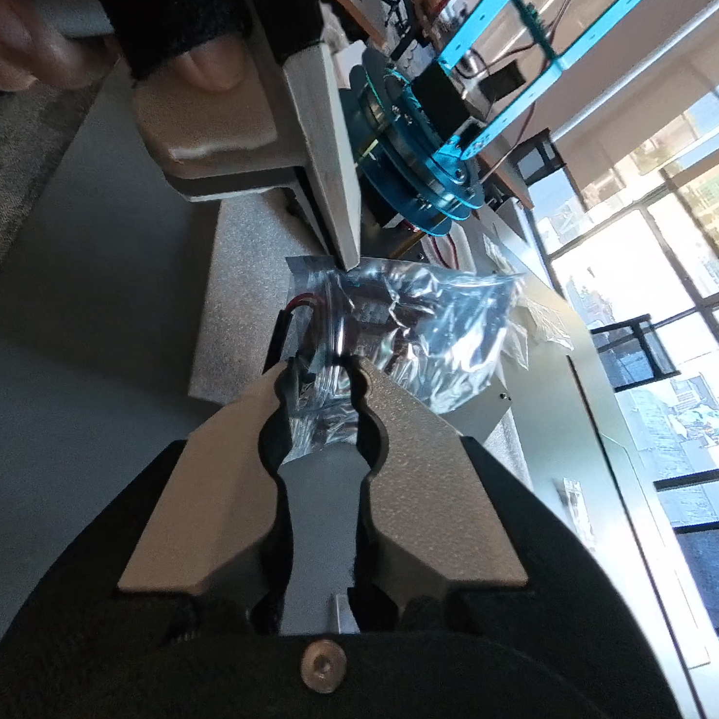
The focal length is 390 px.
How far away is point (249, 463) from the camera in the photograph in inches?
3.28

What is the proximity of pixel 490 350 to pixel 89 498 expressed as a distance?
19.4 centimetres

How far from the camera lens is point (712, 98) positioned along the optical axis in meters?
3.73

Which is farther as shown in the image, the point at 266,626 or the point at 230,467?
the point at 266,626

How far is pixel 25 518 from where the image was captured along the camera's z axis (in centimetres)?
10.2

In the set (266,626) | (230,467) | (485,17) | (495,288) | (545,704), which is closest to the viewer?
(545,704)

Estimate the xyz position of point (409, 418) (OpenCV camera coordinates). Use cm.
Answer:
(1.2, 1.6, 10.1)

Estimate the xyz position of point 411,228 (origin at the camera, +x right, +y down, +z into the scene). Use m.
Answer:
(0.043, -0.113, 0.363)

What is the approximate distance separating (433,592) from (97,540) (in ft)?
0.20

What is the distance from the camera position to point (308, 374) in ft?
0.49

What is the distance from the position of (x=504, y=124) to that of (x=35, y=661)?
32.1 centimetres

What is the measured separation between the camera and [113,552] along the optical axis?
6.2 cm

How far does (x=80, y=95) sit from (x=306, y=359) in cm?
192.4

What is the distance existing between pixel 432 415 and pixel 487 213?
92.63 inches

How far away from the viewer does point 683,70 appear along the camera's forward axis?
3.96m

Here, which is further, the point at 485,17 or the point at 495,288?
the point at 485,17

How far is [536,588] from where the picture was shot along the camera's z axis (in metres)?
0.06

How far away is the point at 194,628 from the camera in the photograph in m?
0.06

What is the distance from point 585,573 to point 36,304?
17.5 centimetres

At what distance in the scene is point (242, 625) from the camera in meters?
0.05

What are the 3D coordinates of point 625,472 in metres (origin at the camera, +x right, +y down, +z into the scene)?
(0.349, 0.154, 0.534)

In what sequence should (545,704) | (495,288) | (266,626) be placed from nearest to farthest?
(545,704), (266,626), (495,288)
